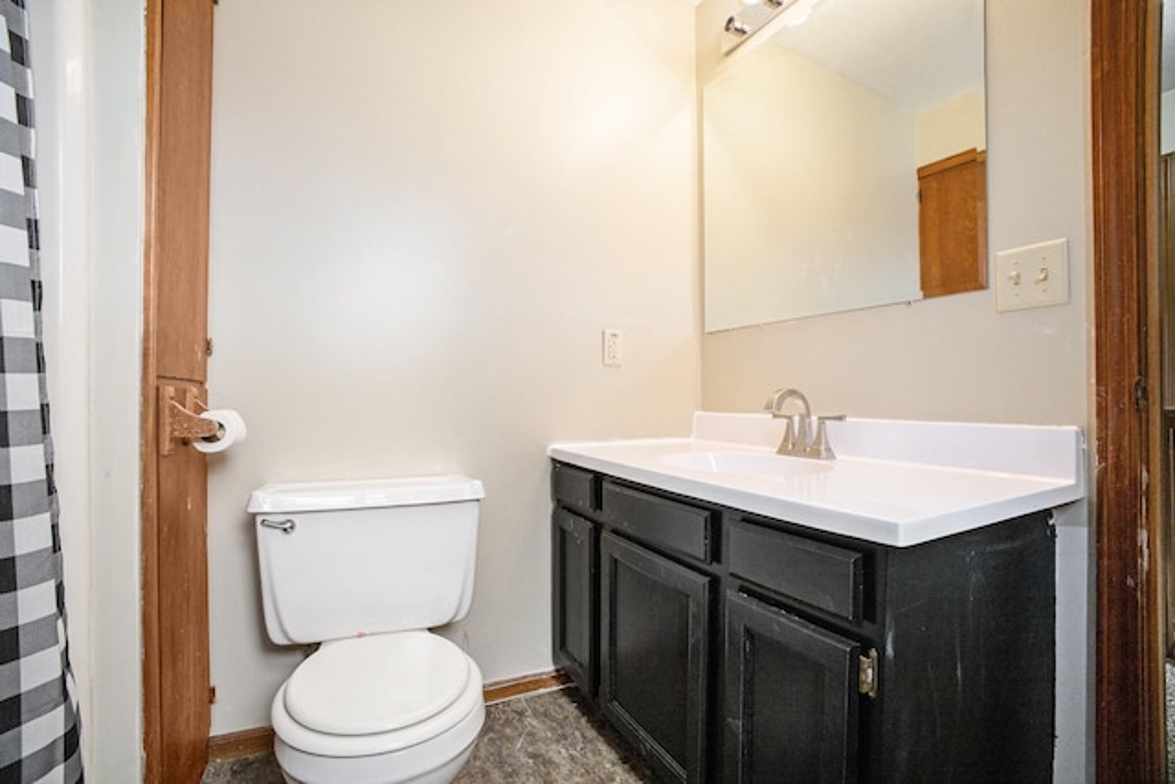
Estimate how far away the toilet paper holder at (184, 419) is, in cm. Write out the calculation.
Opposite edges: (168, 384), (168, 454)
Real size: about 14.4 cm
Size in pixels = 454 - 384 = 70 px
Focal length: about 530 px
Depth = focal length * real size / size in pixels = 530 * 14.4 / 70 = 109.0 cm
